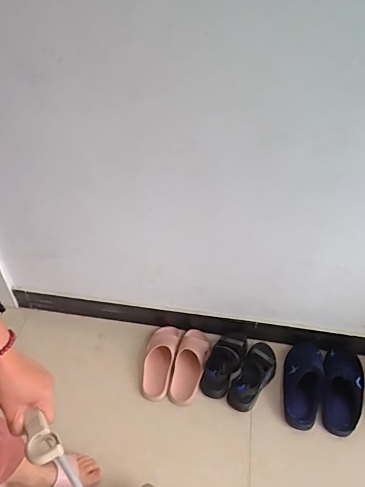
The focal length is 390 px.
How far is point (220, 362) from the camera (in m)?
1.234
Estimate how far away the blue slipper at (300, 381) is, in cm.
121.7
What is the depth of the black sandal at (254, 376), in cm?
124.7
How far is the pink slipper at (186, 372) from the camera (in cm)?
127.7
